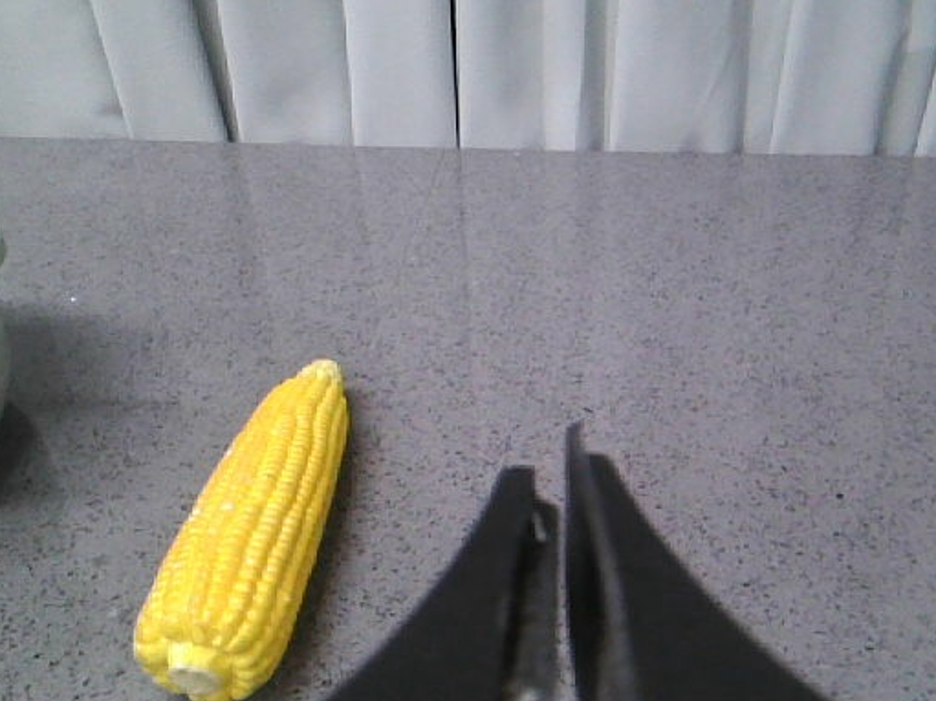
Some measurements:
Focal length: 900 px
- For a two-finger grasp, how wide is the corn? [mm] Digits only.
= 49
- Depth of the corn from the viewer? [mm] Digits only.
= 301
